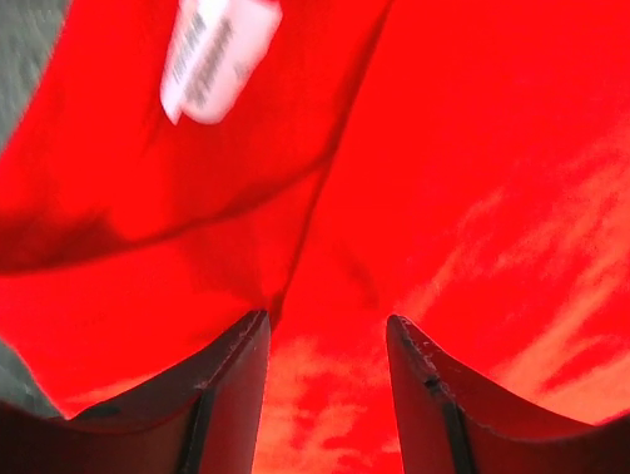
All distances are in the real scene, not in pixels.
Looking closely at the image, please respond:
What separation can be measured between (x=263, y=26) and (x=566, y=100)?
8.9cm

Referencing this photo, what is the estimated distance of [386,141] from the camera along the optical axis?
0.426 feet

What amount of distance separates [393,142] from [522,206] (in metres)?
0.048

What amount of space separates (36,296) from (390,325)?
0.312 ft

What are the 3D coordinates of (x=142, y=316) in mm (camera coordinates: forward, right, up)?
(140, -49, -23)

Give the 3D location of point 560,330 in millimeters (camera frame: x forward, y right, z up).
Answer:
(172, 90, -34)

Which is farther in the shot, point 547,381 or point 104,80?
point 547,381

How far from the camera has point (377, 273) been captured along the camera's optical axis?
5.88 inches

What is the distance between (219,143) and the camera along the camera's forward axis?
0.409 feet

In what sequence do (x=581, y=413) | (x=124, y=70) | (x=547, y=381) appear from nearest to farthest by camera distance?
(x=124, y=70)
(x=547, y=381)
(x=581, y=413)

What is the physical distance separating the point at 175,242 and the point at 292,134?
0.140ft

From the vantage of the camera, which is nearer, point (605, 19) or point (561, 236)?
point (605, 19)

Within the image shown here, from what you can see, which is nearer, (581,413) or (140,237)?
(140,237)

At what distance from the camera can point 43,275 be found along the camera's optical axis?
0.121 metres

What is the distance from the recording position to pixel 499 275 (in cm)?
15.8

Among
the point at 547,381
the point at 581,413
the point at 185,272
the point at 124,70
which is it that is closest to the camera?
the point at 124,70

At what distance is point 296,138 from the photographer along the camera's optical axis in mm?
127

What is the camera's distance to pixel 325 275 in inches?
5.82

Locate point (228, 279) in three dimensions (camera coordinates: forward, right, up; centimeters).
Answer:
(14.3, -2.5, -1.2)

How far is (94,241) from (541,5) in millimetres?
127

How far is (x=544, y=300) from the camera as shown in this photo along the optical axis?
0.166 m

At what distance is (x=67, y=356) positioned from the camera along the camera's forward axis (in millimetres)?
137

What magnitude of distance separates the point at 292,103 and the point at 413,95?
0.031 meters
